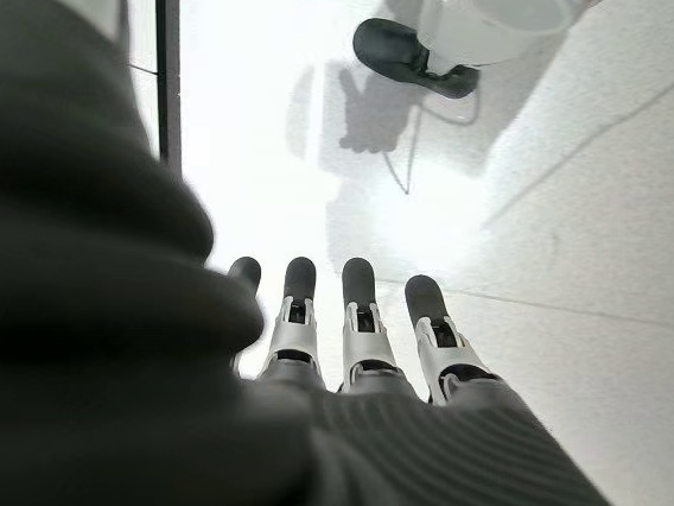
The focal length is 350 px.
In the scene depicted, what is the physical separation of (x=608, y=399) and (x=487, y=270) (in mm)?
272

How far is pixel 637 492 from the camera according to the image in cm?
60.9

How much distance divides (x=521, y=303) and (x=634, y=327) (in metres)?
0.15

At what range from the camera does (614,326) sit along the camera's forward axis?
561mm

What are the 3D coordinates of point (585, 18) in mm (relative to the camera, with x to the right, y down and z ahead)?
(311, -295, 488)

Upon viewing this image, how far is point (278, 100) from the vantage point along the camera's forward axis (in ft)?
1.83

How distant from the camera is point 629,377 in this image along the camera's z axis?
573mm

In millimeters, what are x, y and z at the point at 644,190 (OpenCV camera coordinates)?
(404, -82, 519)

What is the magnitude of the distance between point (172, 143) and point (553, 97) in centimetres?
55.8

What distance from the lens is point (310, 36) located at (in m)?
0.53

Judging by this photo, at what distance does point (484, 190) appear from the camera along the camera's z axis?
548 mm

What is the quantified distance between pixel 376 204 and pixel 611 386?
0.45 metres

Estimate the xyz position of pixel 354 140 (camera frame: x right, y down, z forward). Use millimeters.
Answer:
(25, -173, 557)

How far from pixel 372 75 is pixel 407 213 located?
0.21 m

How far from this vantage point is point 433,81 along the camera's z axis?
50.4 cm

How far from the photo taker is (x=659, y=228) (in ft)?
1.73

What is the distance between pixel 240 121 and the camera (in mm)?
571

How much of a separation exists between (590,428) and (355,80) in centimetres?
65.2
